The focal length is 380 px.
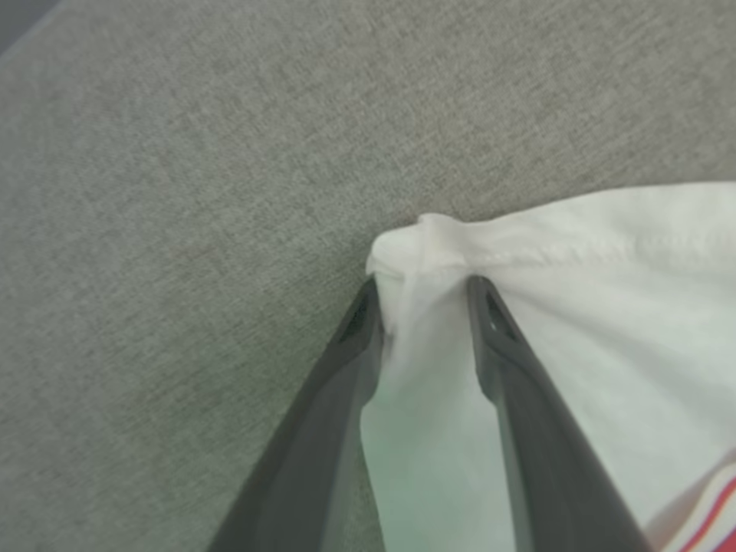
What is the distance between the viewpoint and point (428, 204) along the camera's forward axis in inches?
3.51

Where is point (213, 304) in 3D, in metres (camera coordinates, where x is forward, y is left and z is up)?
(0.098, 0.038, -0.007)

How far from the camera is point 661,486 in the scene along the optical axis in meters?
0.10

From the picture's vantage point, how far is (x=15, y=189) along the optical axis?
96 millimetres

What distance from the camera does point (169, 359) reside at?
102mm

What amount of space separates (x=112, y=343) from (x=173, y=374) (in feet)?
0.06

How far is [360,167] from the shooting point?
0.295 ft

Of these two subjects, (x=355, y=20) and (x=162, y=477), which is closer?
(x=355, y=20)

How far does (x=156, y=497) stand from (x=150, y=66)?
0.361 feet

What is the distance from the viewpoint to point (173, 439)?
0.10 meters

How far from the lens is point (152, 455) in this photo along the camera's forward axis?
0.347 ft

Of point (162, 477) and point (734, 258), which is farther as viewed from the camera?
point (162, 477)

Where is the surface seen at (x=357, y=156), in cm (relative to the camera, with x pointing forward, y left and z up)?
(8.9, 0.2, 2.9)

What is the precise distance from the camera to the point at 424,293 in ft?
0.32

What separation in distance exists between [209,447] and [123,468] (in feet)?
0.08

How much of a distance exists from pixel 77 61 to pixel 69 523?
121 millimetres

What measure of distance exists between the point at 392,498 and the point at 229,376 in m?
0.06

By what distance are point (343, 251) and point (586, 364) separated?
0.234 ft

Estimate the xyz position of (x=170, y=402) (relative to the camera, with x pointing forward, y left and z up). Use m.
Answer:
(0.103, 0.051, -0.033)

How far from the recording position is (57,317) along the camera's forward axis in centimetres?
10.2
